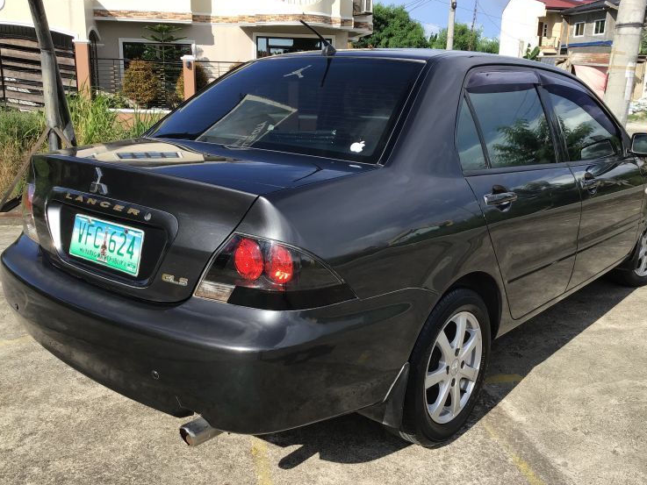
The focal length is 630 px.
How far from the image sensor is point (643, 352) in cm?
386

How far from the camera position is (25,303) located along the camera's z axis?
2.59 metres

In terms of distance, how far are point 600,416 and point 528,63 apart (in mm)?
1958

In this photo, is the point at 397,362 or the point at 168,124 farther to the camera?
the point at 168,124

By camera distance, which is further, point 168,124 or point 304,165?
point 168,124

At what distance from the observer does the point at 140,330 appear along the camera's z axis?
84.0 inches

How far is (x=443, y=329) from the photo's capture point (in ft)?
8.69

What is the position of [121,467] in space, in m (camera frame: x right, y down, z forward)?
(-0.83, 0.93, 2.60)

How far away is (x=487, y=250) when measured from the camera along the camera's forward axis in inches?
109

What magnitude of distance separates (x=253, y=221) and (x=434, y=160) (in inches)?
36.7

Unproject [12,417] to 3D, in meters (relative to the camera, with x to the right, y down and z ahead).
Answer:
(-1.47, 0.83, 2.98)

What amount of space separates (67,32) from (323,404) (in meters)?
18.5

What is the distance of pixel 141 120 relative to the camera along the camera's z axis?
366 inches

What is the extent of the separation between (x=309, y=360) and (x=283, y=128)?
120 centimetres

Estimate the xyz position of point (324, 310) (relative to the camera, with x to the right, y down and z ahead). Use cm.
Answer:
(0, 22, 206)

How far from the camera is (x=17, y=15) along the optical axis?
1745cm

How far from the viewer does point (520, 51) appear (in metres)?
63.0

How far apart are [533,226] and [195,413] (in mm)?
1892

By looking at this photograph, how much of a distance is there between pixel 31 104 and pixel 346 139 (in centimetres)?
1616

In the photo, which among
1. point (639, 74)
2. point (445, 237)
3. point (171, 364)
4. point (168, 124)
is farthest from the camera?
point (639, 74)

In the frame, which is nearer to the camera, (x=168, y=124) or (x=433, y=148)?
(x=433, y=148)

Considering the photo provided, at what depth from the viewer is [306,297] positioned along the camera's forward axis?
80.4 inches

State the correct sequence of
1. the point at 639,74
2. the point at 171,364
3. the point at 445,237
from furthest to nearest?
the point at 639,74 > the point at 445,237 > the point at 171,364
